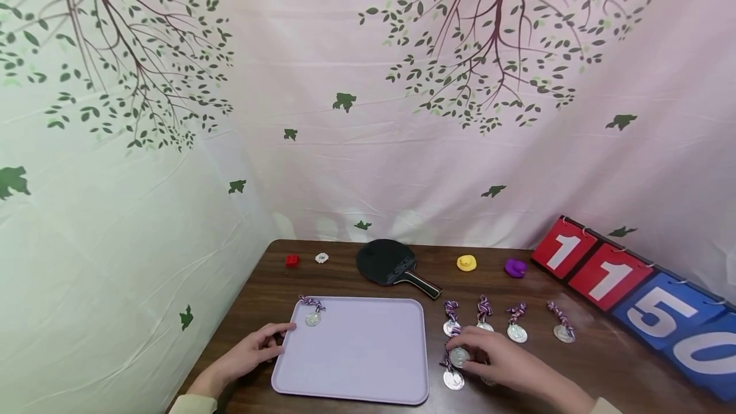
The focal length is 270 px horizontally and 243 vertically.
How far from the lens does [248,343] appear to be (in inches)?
20.48

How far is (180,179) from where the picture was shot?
1.706ft

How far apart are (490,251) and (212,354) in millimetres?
732

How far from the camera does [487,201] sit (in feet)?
2.019

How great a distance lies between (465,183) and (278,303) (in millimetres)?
545

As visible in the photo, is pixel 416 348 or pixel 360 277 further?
pixel 360 277

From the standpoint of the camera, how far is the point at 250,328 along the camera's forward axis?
2.024 ft

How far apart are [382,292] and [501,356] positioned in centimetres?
28.8

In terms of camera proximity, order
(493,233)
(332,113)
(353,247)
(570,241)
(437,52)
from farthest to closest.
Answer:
(353,247)
(493,233)
(570,241)
(332,113)
(437,52)

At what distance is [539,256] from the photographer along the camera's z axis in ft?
2.152

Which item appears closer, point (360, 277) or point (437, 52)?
point (437, 52)

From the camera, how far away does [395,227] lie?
0.745m

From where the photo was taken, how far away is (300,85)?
49.3 centimetres

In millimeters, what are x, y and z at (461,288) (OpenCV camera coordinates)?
(236, 219, 640)

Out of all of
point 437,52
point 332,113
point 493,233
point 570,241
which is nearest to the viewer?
point 437,52

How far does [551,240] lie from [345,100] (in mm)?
580

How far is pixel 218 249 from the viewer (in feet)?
2.106

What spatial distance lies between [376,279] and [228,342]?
369 mm

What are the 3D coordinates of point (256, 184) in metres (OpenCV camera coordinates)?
(-0.285, -0.066, 0.702)

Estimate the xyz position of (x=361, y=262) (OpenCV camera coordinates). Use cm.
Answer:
(-0.8, 17.3, 74.7)

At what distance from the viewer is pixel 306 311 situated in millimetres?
627

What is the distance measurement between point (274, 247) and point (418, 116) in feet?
2.018

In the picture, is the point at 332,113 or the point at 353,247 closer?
the point at 332,113
